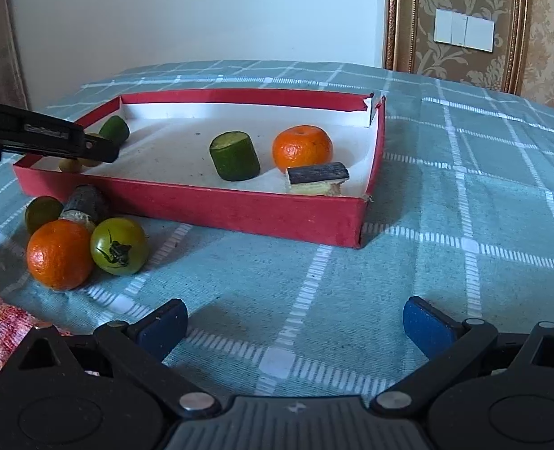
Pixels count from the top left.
From the look of it, the spot at [267, 371] is 13.1 centimetres from the camera.
From the look of it, the spot at [454, 121] is 34.8 centimetres from the camera.
From the look of it, the spot at [210, 264] is 18.4 centimetres from the camera.
From the look of it, the spot at [472, 231] is 19.2 centimetres from the camera.
From the look of it, the spot at [452, 239] is 18.8 centimetres from the camera.
From the look of it, the spot at [318, 368] is 13.0 centimetres from the camera.
The camera is separated from the spot at [368, 169] by 24.8 centimetres.
The estimated distance from the spot at [472, 231] to the spot at [452, 239] is 1.9 centimetres.
